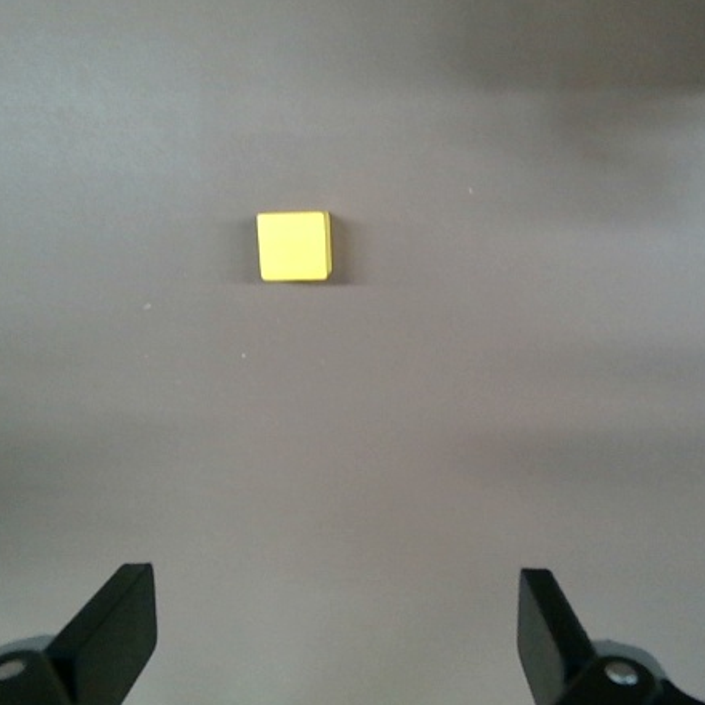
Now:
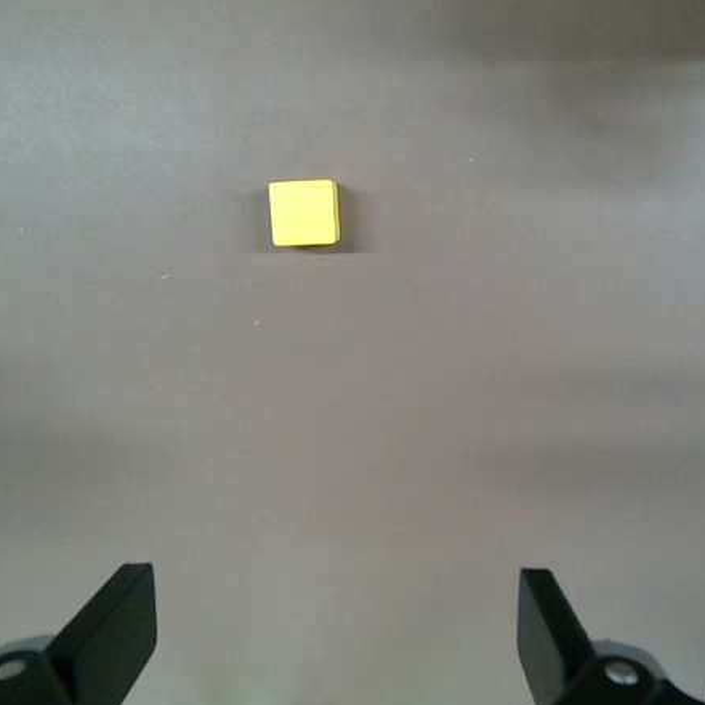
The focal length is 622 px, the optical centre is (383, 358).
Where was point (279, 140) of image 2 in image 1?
[269, 166]
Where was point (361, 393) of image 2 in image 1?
[352, 429]
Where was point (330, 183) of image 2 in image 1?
[323, 215]
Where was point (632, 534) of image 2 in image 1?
[629, 576]
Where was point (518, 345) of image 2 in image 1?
[516, 382]
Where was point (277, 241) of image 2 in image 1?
[266, 275]
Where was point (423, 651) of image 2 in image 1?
[412, 691]
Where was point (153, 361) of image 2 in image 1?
[134, 393]
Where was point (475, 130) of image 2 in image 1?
[475, 160]
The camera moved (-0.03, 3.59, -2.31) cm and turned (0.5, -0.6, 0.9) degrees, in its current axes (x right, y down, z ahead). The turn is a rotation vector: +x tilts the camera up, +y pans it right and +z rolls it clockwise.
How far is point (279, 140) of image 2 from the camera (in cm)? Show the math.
Match in image 1: (269, 166)
Lens distortion: small
Without the rotation = (269, 166) rotated by (-0.5, 0.6, -0.9) degrees = (273, 174)
Parallax in y = 174 - 140 = 34 px
Pixels from centre = 174 - 358 = -184 px
Depth = (focal length * move down - pixels from centre * move ahead) / parallax = (622 * 3.59 - (-184) * (-2.31)) / 34 = (2232.98 - 425.04) / 34 = 1807.94 / 34 = 53.2 cm
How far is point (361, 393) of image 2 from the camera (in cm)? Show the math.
Match in image 1: (352, 429)
Lens distortion: small
Without the rotation = (352, 429) rotated by (-0.5, 0.6, -0.9) degrees = (360, 435)
Parallax in y = 435 - 393 = 42 px
Pixels from centre = 435 - 358 = 77 px
Depth = (focal length * move down - pixels from centre * move ahead) / parallax = (622 * 3.59 - 77 * (-2.31)) / 42 = (2232.98 - (-177.87)) / 42 = 2410.85 / 42 = 57.4 cm
